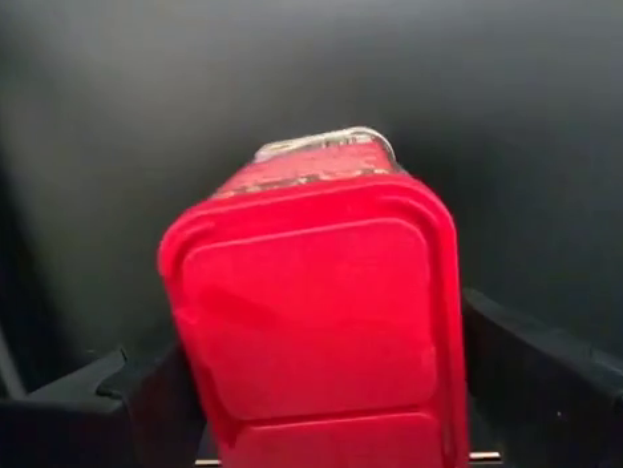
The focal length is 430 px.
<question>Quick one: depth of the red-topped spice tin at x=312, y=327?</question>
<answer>0.076m</answer>
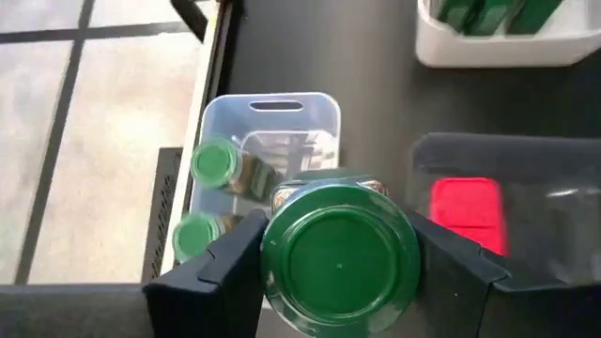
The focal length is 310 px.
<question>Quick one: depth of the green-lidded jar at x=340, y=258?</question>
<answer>0.079m</answer>
